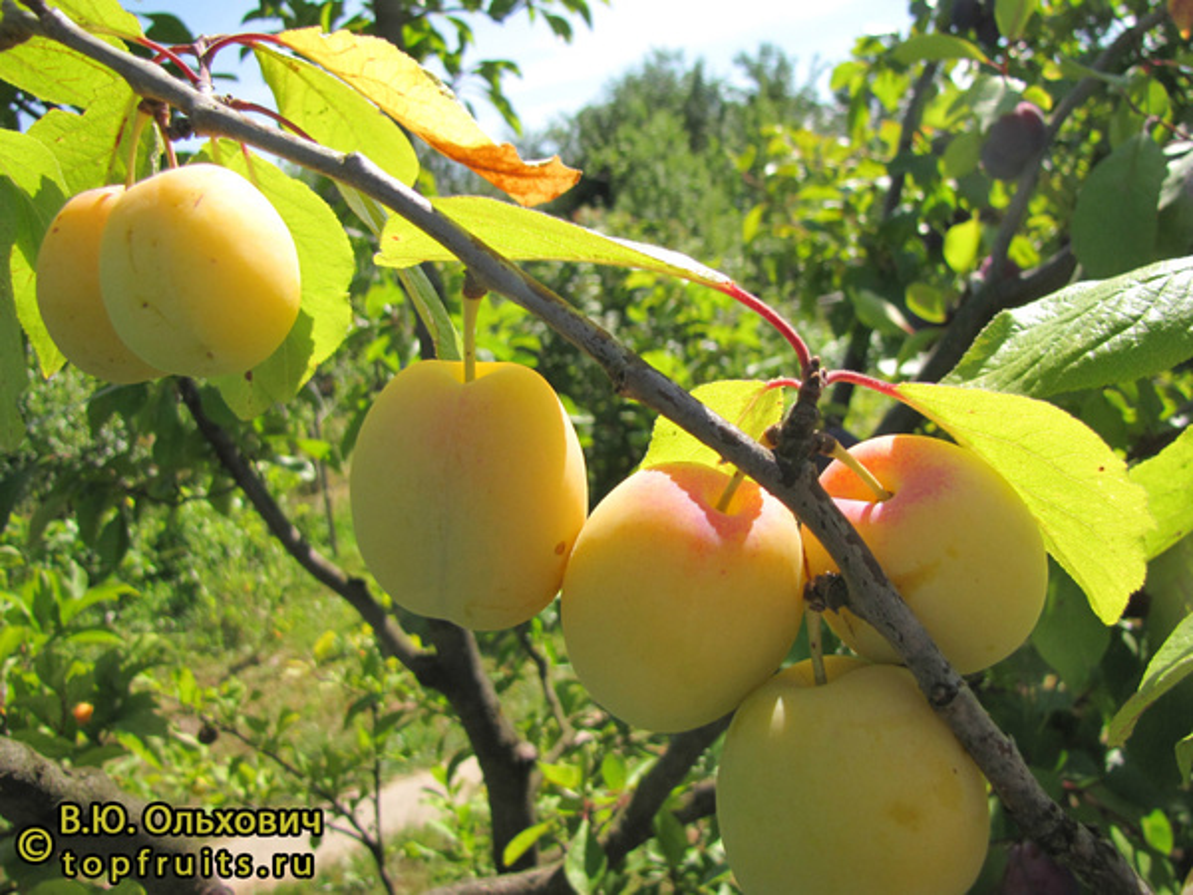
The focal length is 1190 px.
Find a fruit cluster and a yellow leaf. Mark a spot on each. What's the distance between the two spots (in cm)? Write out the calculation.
Fruit cluster: pixel (170, 277), depth ≈ 20.3 cm
Yellow leaf: pixel (430, 112), depth ≈ 21.4 cm
Offset across the image ≈ 5.3 cm
Depth offset = 21.4 - 20.3 = 1.1 cm
Distance = √(offset across the image² + depth offset²) = √(5.3² + 1.1²) = 5.4 cm
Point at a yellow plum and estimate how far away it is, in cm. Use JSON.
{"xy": [681, 595], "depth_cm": 20.1}
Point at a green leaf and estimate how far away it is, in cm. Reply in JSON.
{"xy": [533, 241], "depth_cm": 20.3}
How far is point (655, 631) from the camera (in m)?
0.201
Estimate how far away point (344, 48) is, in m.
0.223
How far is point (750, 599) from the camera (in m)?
0.202
